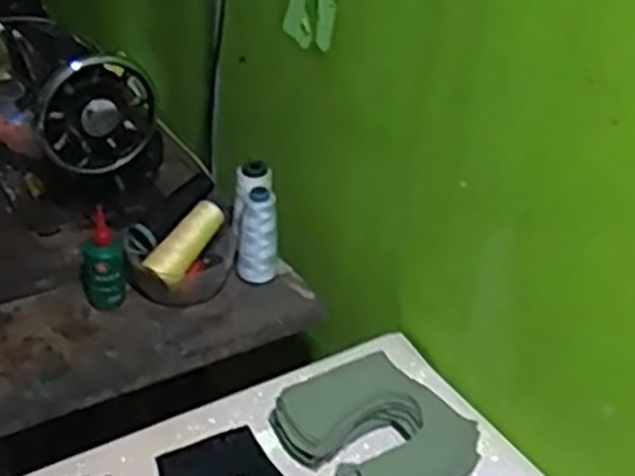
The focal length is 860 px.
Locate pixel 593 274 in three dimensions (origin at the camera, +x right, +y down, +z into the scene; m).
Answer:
(0.211, 0.028, 0.672)

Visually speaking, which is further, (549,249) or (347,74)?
(347,74)

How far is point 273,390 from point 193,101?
0.575 metres

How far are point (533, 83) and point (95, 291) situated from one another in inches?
19.52

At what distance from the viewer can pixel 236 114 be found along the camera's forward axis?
1.095 metres

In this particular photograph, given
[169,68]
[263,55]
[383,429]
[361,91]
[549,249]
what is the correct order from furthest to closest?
[169,68] → [263,55] → [361,91] → [383,429] → [549,249]

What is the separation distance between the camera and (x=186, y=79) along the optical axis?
1233 millimetres

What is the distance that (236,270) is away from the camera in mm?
960

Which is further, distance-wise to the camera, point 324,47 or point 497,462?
point 324,47

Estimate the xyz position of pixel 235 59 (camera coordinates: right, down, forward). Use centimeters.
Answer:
(-10.1, -21.8, 105.2)

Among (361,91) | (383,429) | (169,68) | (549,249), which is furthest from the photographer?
(169,68)

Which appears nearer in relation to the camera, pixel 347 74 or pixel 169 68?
pixel 347 74

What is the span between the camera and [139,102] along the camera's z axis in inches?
37.34

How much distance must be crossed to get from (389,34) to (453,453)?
0.387m

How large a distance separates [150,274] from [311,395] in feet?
0.769

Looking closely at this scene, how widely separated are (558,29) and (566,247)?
0.167 m

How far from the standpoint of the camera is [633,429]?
26.51 inches

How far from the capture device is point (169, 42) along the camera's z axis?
1.243 metres

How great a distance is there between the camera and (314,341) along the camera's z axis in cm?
95.0

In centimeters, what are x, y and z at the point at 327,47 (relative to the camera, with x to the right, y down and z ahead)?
(0.9, -19.7, 90.1)

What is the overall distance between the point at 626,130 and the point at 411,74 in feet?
0.793

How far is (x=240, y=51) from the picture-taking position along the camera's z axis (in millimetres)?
1047

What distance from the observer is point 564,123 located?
0.661m
